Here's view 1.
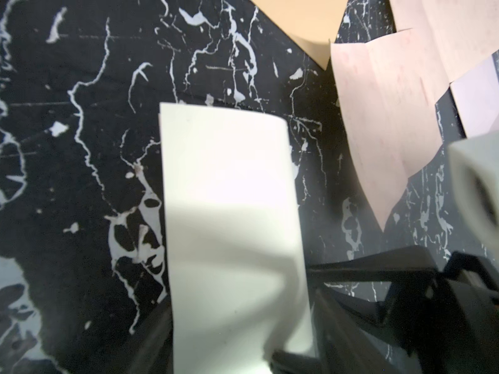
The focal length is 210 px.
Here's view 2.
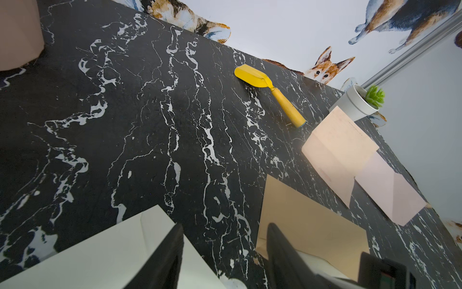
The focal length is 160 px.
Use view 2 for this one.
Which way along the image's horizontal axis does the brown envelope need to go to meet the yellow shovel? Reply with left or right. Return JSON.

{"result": "left"}

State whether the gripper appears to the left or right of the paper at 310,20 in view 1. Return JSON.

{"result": "left"}

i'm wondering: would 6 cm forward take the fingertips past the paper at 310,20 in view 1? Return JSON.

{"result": false}

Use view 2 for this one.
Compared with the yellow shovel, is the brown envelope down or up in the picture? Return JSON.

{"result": "down"}

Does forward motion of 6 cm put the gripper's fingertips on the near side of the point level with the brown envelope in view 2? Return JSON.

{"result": true}

